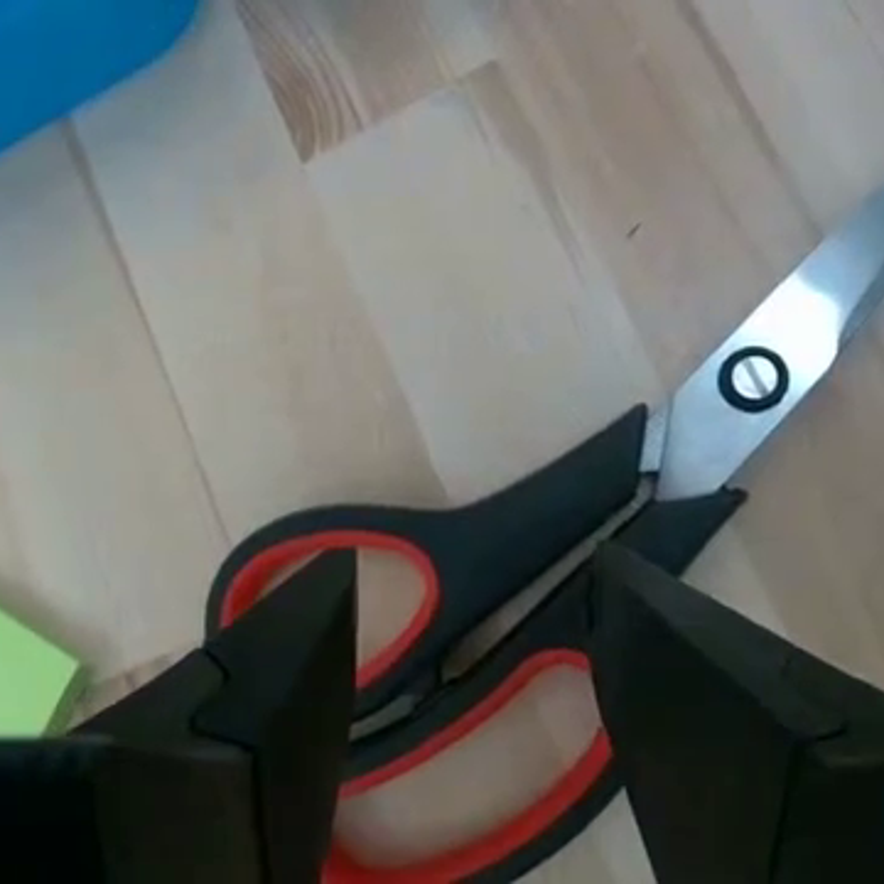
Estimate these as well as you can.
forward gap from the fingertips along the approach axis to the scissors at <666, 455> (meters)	0.029
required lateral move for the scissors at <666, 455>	right
